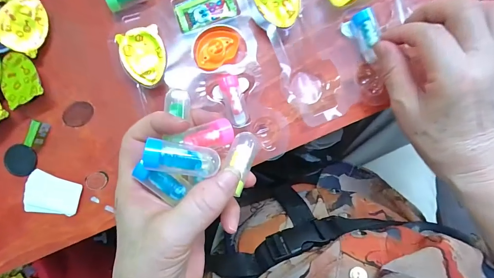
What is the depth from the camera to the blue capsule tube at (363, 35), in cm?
26.6
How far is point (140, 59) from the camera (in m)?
0.259
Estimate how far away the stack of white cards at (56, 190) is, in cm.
28.0
